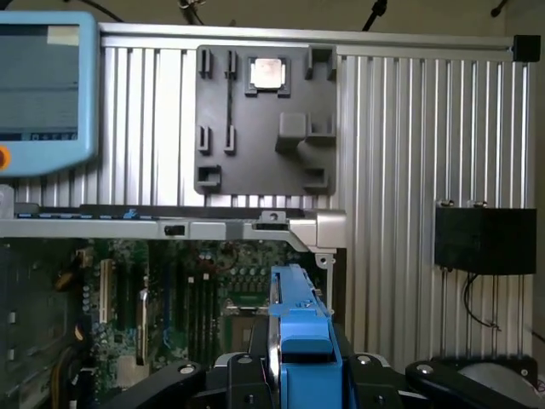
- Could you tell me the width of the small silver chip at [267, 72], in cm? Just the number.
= 4.9
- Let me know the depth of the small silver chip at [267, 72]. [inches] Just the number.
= 18.7
